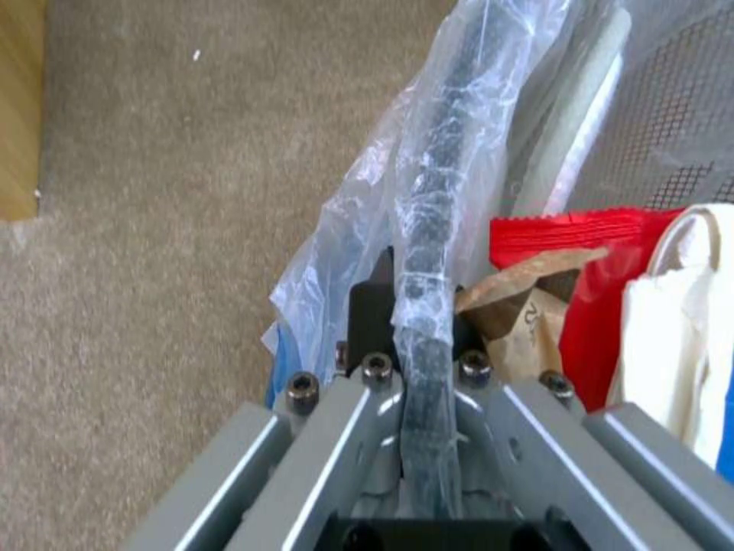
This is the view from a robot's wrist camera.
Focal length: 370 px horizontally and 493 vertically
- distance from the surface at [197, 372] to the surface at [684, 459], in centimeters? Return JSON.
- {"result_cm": 34.8}
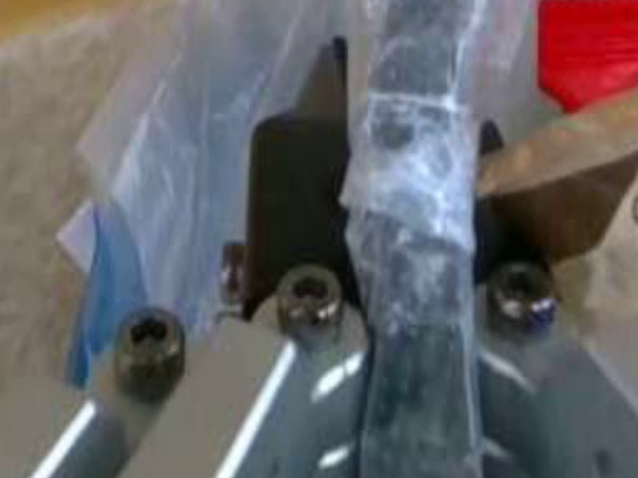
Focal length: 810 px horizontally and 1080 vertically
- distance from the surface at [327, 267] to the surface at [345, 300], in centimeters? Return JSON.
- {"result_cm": 0.5}
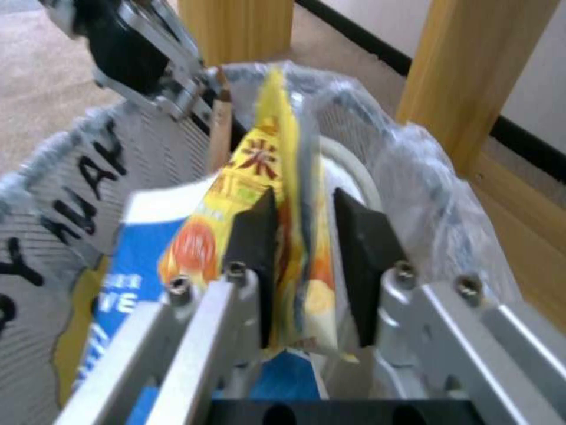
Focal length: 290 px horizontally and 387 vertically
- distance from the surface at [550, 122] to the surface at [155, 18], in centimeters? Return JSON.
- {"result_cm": 92.8}
